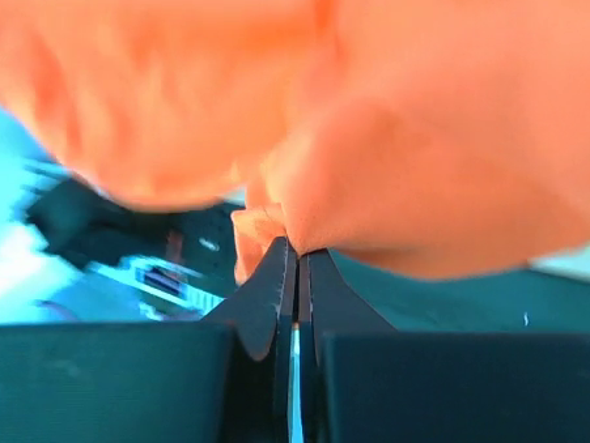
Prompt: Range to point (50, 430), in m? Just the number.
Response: 0.032

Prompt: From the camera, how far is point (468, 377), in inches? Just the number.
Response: 1.3

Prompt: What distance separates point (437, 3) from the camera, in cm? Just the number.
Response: 27.2

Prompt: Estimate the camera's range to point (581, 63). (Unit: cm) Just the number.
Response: 26.2

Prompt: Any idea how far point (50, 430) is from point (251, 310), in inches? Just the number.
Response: 2.4

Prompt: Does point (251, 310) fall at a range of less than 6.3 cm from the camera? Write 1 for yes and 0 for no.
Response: 0

